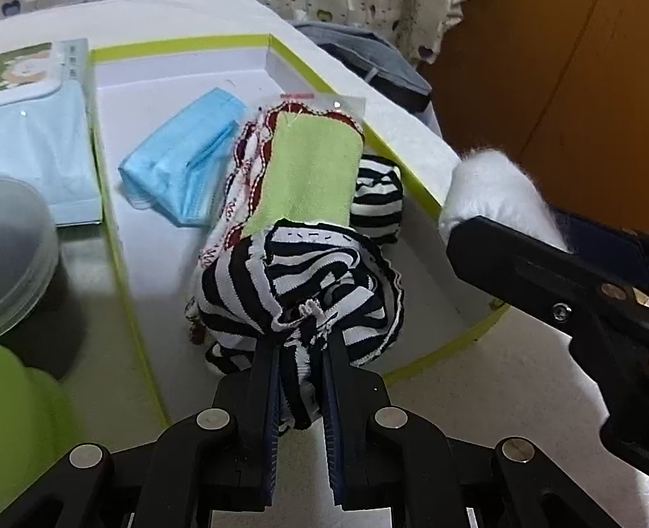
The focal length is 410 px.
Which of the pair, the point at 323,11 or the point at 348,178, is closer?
the point at 348,178

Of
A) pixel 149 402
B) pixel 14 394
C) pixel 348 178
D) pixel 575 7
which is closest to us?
pixel 14 394

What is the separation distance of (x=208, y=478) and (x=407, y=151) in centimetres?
26.5

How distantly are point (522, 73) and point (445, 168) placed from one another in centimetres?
73.5

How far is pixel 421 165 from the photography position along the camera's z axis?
282 millimetres

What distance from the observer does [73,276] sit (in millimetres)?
165

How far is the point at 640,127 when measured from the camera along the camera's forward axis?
613mm

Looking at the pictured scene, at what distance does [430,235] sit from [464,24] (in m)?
0.92

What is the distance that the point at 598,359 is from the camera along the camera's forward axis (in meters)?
0.07

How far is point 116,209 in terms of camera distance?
193mm

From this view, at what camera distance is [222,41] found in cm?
28.7

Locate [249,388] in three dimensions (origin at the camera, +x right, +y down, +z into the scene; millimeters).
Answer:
(-17, 29, 92)

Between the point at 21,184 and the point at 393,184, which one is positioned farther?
the point at 393,184

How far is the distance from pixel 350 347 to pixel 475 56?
1.00 metres

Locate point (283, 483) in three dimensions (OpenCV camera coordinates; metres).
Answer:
(-0.014, 0.082, 0.139)

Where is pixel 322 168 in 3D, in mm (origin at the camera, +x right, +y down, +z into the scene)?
(-1, -39, 167)

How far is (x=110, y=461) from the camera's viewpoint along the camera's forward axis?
0.213ft

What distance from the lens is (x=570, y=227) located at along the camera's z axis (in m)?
0.12

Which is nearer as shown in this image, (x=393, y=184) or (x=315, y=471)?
(x=315, y=471)

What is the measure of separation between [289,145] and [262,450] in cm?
12.7

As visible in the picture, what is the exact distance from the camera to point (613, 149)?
2.249 ft

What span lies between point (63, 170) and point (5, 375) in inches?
4.02

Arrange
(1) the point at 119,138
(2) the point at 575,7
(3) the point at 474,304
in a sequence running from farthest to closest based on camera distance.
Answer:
(2) the point at 575,7 → (1) the point at 119,138 → (3) the point at 474,304
